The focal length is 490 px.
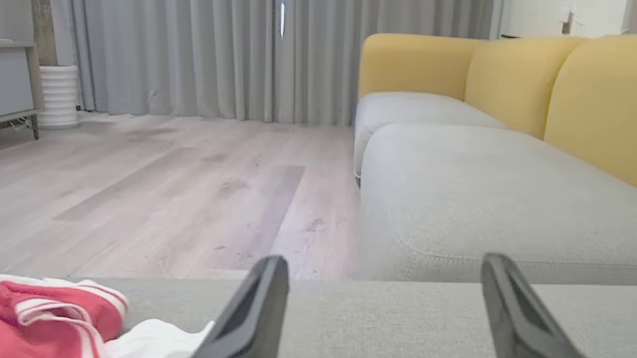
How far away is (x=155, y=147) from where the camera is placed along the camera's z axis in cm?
278.3

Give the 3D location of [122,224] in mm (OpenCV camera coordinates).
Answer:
(-623, 150, 1657)

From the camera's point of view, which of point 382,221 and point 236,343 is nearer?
point 236,343

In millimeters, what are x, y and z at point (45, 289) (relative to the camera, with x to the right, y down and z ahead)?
(-184, 76, 349)

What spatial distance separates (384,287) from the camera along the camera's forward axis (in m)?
0.449

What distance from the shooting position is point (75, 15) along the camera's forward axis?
375.8 centimetres

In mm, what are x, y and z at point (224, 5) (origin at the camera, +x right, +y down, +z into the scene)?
(-644, -1205, 3675)

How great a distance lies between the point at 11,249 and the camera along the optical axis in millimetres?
1453

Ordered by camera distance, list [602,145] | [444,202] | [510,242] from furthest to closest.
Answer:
[602,145] > [444,202] > [510,242]

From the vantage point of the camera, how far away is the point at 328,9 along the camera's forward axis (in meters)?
3.632

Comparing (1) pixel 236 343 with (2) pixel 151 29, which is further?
(2) pixel 151 29

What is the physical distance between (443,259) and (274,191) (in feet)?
4.857

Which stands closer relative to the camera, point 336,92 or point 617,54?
point 617,54

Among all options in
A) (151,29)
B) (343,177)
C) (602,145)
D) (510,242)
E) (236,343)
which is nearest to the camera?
(236,343)

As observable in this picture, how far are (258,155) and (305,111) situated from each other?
1200 mm

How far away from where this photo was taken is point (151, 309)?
400 millimetres

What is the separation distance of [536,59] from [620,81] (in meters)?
0.621

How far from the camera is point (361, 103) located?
2592mm

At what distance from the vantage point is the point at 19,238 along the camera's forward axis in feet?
5.000

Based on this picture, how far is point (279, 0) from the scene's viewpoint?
364.5 cm

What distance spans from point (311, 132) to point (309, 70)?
56.1 centimetres

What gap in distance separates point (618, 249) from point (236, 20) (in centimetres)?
344.1

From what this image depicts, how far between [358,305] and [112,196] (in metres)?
1.739
